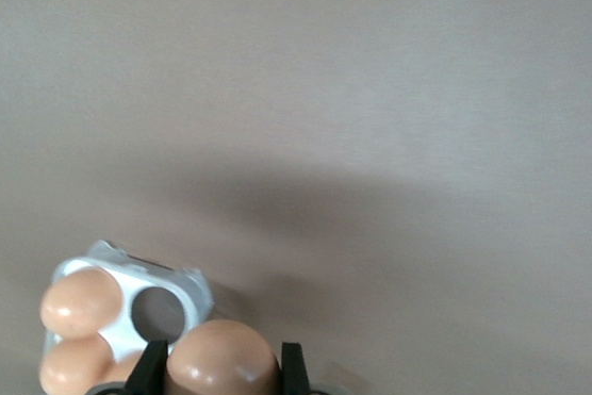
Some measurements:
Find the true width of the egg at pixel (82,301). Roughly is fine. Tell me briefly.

0.05 meters wide.

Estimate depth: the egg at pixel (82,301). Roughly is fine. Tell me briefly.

Around 0.24 meters.

